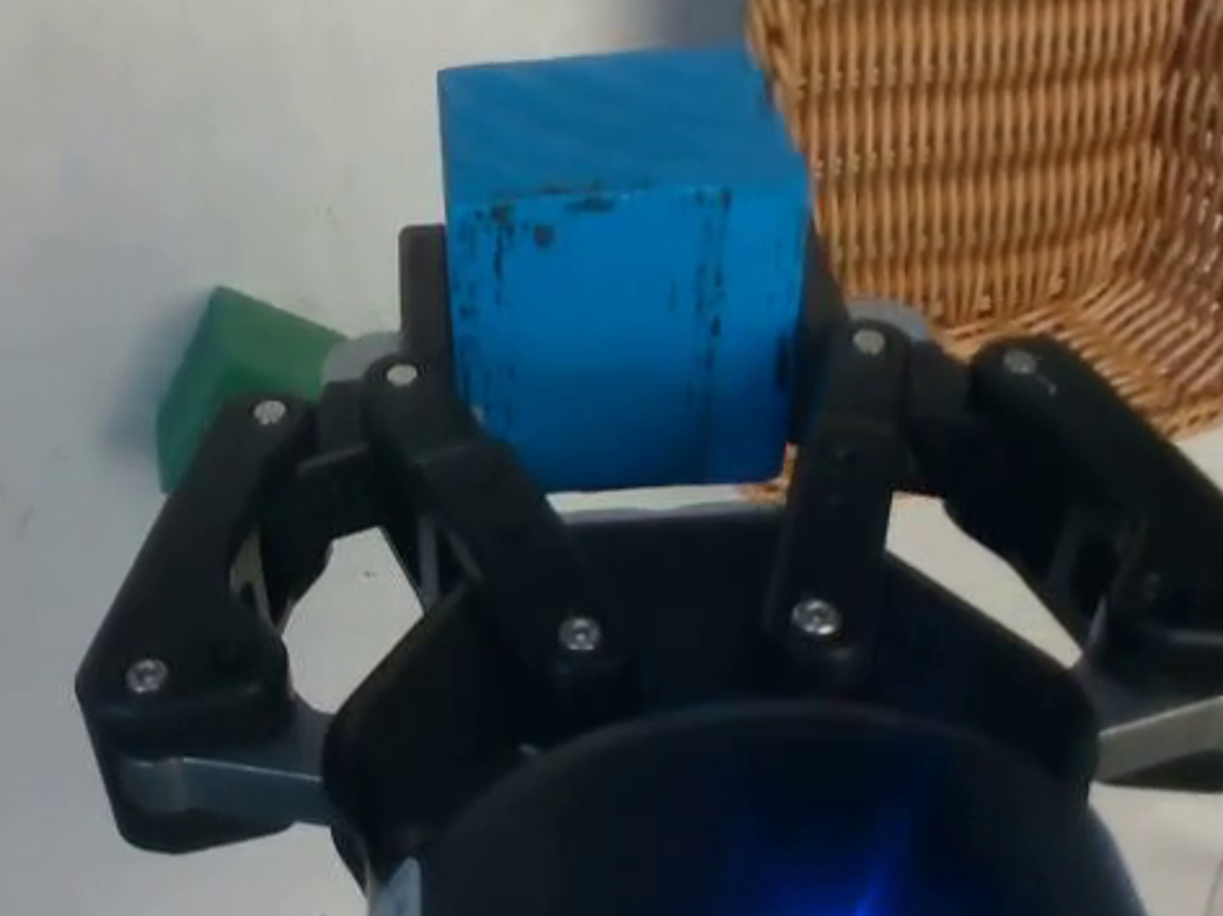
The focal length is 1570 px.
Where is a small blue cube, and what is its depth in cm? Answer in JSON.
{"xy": [627, 187], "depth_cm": 17.5}
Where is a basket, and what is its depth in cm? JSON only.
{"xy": [994, 42], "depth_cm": 46.5}
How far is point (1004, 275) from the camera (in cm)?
51.0
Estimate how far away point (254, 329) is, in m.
0.47
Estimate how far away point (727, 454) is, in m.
0.19
